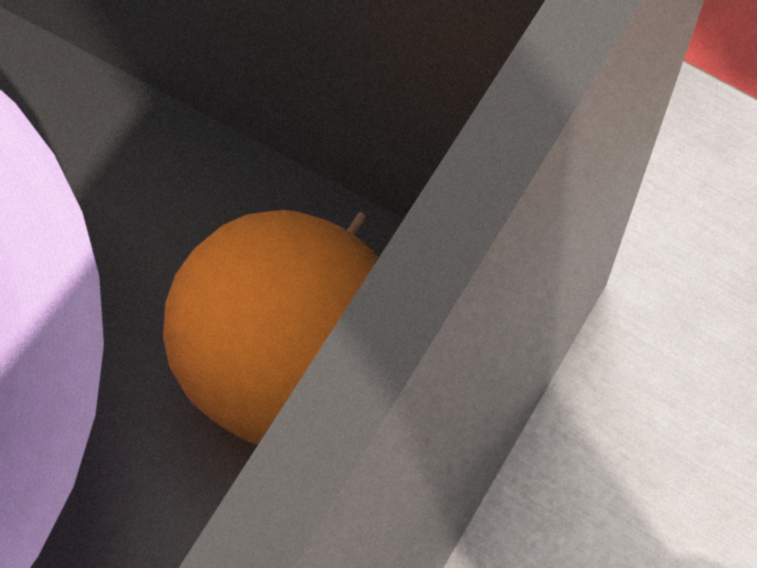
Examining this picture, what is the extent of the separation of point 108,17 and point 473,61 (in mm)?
142

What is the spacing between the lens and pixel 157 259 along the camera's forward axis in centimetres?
47.0

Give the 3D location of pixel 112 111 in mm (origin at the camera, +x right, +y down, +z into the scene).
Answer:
(-84, -55, 491)

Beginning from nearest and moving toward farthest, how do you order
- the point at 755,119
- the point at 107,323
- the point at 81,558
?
the point at 81,558
the point at 107,323
the point at 755,119

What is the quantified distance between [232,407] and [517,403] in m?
0.07

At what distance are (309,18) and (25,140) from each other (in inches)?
3.23

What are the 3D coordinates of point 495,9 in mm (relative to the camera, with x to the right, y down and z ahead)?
(27, -63, 354)

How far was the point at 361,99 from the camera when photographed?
42.6 cm

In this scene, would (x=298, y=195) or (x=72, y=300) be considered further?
(x=298, y=195)

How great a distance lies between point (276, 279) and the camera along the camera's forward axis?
39.4cm

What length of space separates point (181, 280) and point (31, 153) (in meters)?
0.05

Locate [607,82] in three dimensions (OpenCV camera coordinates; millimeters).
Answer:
(38, -34, 260)

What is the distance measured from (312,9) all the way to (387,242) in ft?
0.32

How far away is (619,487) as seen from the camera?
0.45m

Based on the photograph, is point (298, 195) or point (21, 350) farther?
point (298, 195)

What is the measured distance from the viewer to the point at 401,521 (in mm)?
297

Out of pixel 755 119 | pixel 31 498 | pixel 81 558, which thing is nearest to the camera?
pixel 31 498

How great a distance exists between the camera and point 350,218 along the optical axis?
0.48 metres

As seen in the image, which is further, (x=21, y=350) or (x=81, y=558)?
(x=81, y=558)

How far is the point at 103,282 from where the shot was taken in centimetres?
46.7

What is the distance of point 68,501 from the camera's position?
439 millimetres

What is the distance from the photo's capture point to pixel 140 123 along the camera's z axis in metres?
0.49

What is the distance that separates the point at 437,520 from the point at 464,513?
5.7 centimetres
